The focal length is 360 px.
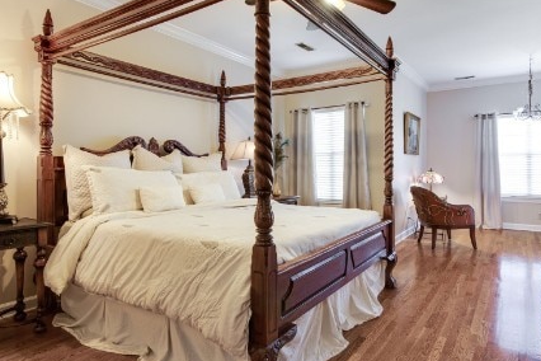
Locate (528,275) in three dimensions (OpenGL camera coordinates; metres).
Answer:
(2.74, -1.00, -3.68)

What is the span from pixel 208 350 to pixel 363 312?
4.23ft

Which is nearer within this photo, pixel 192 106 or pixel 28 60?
pixel 28 60

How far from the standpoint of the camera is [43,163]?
9.89 ft

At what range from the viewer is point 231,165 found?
4.95 metres

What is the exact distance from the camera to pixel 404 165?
5683mm

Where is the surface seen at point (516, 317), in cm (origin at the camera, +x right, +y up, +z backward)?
(191, -106, -272)

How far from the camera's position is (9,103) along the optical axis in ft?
8.67

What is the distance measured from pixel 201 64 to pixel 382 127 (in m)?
2.60

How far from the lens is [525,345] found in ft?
7.56

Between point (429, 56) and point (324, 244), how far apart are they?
3.80 meters

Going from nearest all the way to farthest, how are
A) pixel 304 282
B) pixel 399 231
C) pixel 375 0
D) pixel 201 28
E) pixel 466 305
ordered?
pixel 304 282
pixel 375 0
pixel 466 305
pixel 201 28
pixel 399 231

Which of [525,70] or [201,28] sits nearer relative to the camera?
[201,28]

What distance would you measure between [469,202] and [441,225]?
6.52ft

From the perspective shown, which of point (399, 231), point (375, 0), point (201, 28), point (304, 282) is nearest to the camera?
point (304, 282)

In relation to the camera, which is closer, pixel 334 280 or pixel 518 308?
pixel 334 280

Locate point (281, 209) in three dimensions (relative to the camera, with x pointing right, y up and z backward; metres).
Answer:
(0.11, -0.26, -3.38)

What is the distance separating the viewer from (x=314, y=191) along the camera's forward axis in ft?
18.6

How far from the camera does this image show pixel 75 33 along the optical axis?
2648 millimetres

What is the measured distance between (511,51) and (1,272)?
235 inches

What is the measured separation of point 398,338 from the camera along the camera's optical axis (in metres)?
2.47

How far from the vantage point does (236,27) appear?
3982 mm

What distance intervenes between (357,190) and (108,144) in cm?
330
